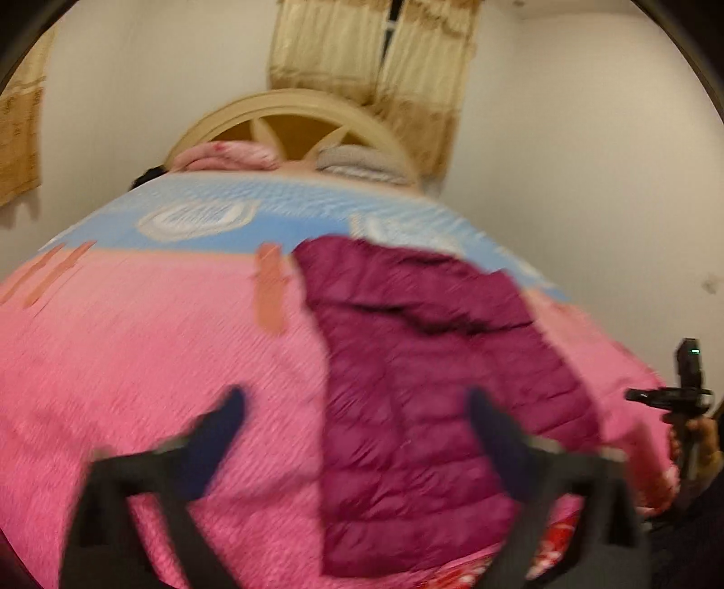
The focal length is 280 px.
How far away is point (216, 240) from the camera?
48.2cm

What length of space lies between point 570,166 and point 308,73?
5.779 feet

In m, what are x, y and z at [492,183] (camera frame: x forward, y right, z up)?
(1.868, 1.113, 1.009)

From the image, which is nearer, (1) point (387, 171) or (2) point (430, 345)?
(2) point (430, 345)

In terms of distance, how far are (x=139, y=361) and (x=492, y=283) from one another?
1.949ft

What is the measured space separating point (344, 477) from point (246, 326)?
199mm

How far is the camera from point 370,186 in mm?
1318

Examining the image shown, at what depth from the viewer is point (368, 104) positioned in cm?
149.7

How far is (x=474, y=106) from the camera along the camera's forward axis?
1.60 metres

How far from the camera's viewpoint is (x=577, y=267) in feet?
4.08

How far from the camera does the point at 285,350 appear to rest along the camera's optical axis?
0.967ft

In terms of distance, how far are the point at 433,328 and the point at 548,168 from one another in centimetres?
178.3

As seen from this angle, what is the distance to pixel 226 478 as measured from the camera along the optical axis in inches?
7.03

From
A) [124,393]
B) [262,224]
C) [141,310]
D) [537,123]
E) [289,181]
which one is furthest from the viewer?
[537,123]

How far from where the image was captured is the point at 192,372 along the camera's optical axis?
240 millimetres

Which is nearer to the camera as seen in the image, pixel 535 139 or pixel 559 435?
pixel 559 435

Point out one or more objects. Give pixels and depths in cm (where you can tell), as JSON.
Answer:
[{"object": "blue band", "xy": [281, 222]}, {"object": "maroon quilted puffer jacket", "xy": [434, 385], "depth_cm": 28.4}, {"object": "pink bedspread", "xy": [158, 362], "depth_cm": 23.3}, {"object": "cream headboard", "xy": [294, 113], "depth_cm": 142.9}]

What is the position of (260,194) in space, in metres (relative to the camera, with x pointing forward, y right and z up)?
(0.808, -0.301, 0.371)
